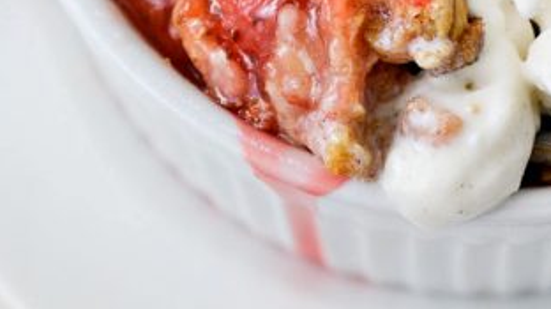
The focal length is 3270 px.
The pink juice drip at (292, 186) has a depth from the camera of 14 inches.
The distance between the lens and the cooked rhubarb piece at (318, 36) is 14 inches.
